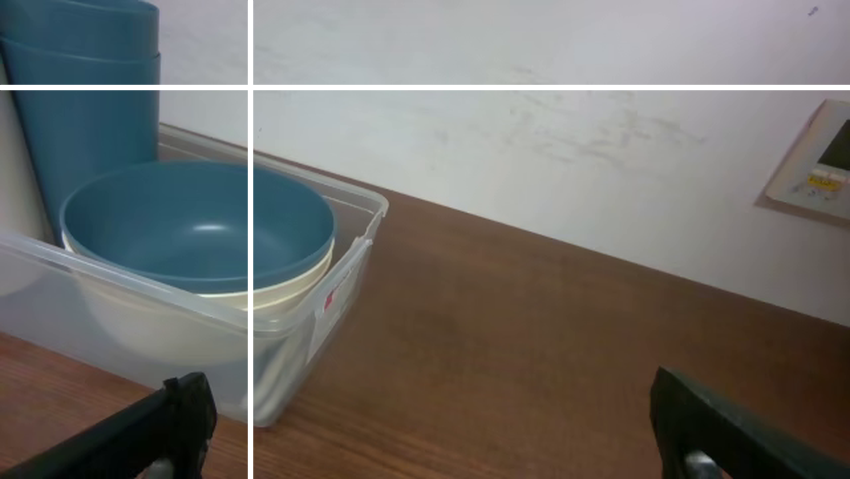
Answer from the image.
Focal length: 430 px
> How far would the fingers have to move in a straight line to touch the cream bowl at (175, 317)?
About 18.2 centimetres straight-line.
